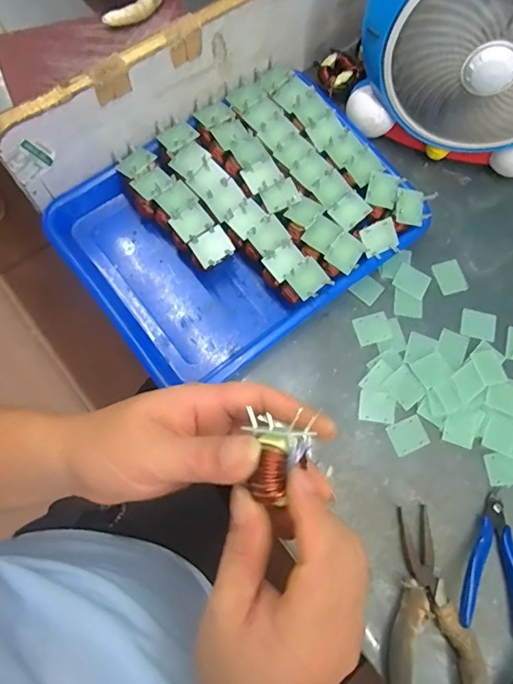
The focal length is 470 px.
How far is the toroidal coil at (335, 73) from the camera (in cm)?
54.2
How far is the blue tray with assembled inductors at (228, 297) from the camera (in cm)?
48.0
